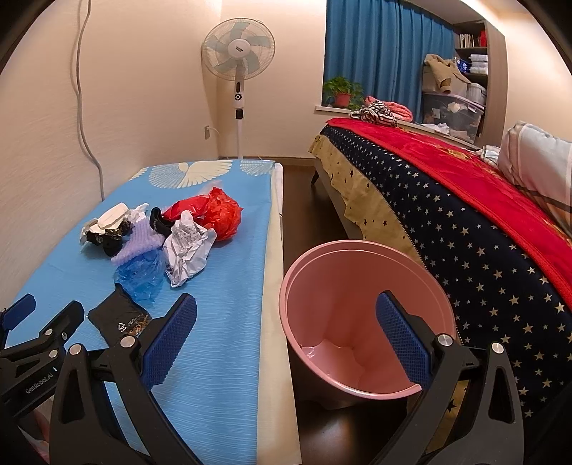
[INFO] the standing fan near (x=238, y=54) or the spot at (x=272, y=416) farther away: the standing fan near (x=238, y=54)
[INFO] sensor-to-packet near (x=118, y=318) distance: 18.3 cm
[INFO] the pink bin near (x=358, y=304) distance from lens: 39.7 cm
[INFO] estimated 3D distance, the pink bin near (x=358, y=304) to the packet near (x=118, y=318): 39.6 cm
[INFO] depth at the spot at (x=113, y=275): 24.8 cm
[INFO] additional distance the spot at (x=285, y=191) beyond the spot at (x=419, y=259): 102.4 cm
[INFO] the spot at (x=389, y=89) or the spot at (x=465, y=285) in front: the spot at (x=465, y=285)
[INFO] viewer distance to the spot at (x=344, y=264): 35.7 cm
